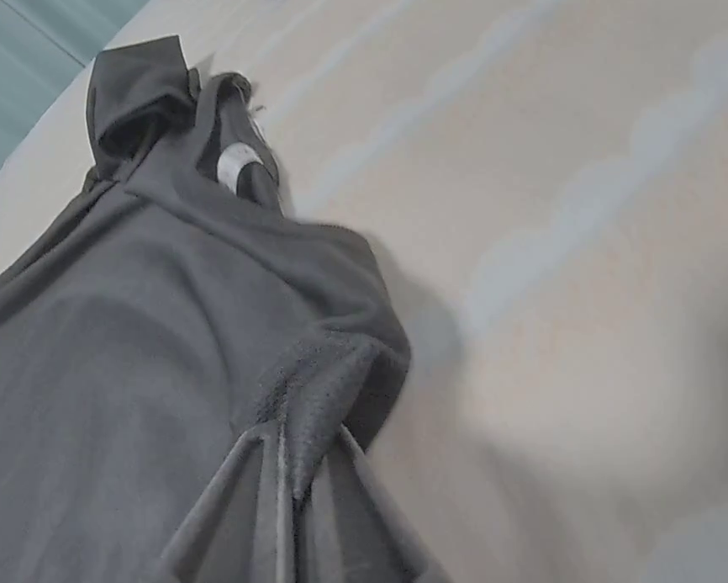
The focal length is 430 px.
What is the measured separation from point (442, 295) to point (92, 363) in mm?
168

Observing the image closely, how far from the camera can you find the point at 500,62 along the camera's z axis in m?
0.141

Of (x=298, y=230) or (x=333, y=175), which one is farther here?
(x=333, y=175)

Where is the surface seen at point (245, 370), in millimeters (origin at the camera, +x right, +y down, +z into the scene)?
(-36, 25, 133)

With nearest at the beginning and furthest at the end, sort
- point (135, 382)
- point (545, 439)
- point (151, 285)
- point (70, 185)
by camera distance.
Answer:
point (545, 439), point (135, 382), point (151, 285), point (70, 185)

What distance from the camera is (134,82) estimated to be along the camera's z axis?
0.238 meters

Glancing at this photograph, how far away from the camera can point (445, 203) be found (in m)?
0.132

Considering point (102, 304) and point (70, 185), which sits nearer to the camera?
point (102, 304)

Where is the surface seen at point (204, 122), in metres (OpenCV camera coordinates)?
(-0.087, -0.092, 0.217)

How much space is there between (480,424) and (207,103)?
0.212 m

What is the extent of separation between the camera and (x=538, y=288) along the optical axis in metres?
0.107

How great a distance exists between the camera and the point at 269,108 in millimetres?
214

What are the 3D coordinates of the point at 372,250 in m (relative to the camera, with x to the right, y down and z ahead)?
(0.003, -0.013, 0.139)

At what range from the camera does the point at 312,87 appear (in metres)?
0.199

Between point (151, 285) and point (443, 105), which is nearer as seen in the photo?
point (443, 105)

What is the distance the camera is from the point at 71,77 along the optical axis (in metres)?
1.268

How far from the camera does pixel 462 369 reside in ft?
0.359

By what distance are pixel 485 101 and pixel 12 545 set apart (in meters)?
0.278

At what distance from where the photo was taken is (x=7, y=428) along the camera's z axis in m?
0.206

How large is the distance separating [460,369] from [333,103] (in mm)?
133

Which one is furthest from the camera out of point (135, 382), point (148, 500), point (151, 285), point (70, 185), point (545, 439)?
point (70, 185)

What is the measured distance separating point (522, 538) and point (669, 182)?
8.7 cm

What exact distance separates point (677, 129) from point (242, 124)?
187 millimetres
